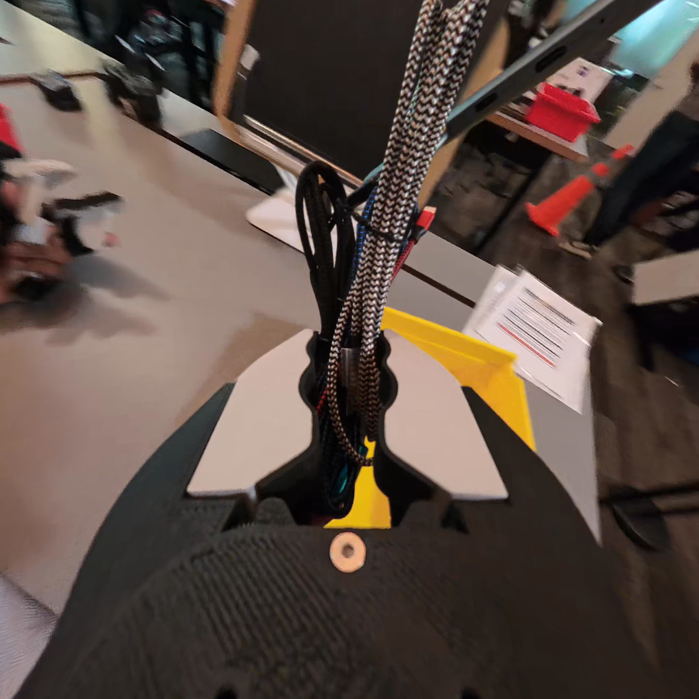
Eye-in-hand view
the surface at (482, 220) depth estimate:
242.9 cm
camera range to the surface at (14, 368):
29.8 cm
deeper object, the surface at (427, 164) vs the surface at (80, 512):
the surface at (80, 512)
the surface at (565, 87) depth:
150.7 cm
depth at the surface at (668, 283):
190.6 cm
measured distance the surface at (14, 368) to the surface at (565, 87):
233.1 cm
the surface at (103, 266) depth (from camera):
39.4 cm
dist the surface at (427, 164) to the surface at (103, 266):
46.9 cm
